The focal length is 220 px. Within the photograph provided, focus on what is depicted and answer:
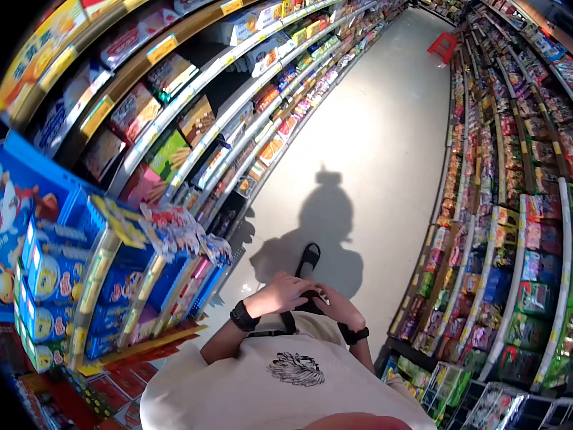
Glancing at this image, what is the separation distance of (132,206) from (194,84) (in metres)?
0.421

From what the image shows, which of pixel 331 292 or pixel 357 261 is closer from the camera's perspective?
pixel 331 292

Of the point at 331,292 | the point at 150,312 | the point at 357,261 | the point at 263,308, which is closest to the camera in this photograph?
the point at 263,308

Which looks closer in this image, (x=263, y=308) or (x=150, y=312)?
(x=263, y=308)

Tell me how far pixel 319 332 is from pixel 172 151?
0.705 metres

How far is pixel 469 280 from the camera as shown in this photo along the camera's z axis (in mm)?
854

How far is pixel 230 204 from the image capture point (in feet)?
4.578

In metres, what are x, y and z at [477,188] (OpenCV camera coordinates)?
(1.352, -0.213, 1.132)

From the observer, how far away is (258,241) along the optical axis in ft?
5.001

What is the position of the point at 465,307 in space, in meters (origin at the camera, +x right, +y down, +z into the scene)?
(0.930, 0.482, 0.794)

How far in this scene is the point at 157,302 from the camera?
65.8cm

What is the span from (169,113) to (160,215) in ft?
0.964

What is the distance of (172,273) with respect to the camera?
2.279ft

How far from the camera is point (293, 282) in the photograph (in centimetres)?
49.7

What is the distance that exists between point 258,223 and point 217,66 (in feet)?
3.670

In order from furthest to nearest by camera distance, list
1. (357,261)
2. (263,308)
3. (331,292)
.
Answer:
(357,261), (331,292), (263,308)

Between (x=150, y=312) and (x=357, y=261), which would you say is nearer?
(x=150, y=312)

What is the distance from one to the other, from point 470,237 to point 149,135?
5.361 feet

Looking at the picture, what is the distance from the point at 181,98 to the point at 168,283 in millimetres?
613

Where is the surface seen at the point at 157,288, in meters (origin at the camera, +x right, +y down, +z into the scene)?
(-0.474, 0.254, 0.666)

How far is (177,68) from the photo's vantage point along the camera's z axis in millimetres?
481

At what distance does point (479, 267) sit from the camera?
0.869 m

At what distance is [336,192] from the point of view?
158.4cm
